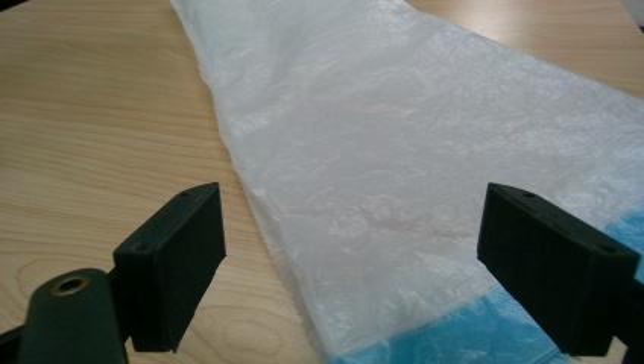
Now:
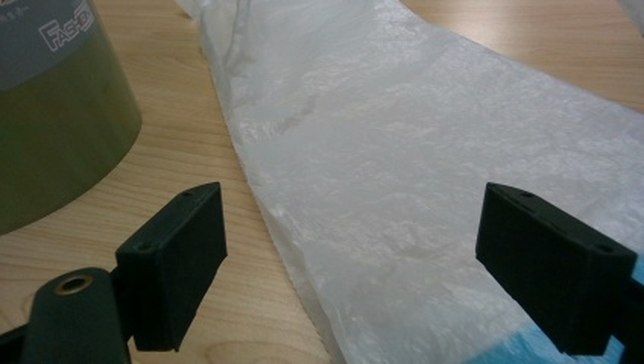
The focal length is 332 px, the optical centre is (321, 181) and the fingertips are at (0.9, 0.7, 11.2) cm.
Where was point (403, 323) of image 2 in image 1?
[372, 287]
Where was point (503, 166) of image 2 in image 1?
[482, 143]
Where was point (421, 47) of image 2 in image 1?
[409, 33]
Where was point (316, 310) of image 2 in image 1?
[289, 276]
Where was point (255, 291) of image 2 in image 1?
[235, 261]
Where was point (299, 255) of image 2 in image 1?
[278, 228]
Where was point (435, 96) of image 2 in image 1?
[419, 78]
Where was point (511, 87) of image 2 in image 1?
[494, 68]
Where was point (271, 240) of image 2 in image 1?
[251, 214]
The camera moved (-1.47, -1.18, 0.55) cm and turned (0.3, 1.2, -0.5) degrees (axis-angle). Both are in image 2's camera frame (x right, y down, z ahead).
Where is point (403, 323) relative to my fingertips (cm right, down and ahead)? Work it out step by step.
Same point in image 1: (372, 287)
Lens distortion: small
Without the rotation = (372, 287) rotated by (-0.3, -1.2, 0.5) degrees = (364, 289)
Disparity in x = 364 − 403 = -39 px
Pixels from centre = 364 − 321 = 43 px
Depth = (focal length × move right − pixels from centre × move ahead) / disparity = (332 × (-1.47) − 43 × 0.55) / (-39) = (-488.04 − 23.65) / (-39) = -511.69 / (-39) = 13.1 cm
Right of the camera = (x − centre x) × depth / focal length = (403 − 321) × 13.1 / 332 = 3.2 cm
Down from the camera = (y − centre y) × depth / focal length = (323 − 181) × 13.1 / 332 = 5.6 cm
Offset = (right, down, depth) − fingertips = (3.2, 5.6, 13.1) − (0.9, 0.7, 11.2) = (2.3, 4.9, 1.9) cm
Between the fingers? no
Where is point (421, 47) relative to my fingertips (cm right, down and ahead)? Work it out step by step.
Same point in image 1: (409, 33)
Lens distortion: small
Without the rotation = (409, 33) rotated by (-0.3, -1.2, 0.5) degrees = (403, 37)
Disparity in x = 403 − 421 = -18 px
Pixels from centre = 403 − 321 = 82 px
Depth = (focal length × move right − pixels from centre × move ahead) / disparity = (332 × (-1.47) − 82 × 0.55) / (-18) = (-488.04 − 45.1) / (-18) = -533.14 / (-18) = 29.6 cm
Right of the camera = (x − centre x) × depth / focal length = (421 − 321) × 29.6 / 332 = 8.9 cm
Down from the camera = (y − centre y) × depth / focal length = (47 − 181) × 29.6 / 332 = -11.9 cm
Offset = (right, down, depth) − fingertips = (8.9, -11.9, 29.6) − (0.9, 0.7, 11.2) = (8.0, -12.6, 18.4) cm
Between the fingers? no
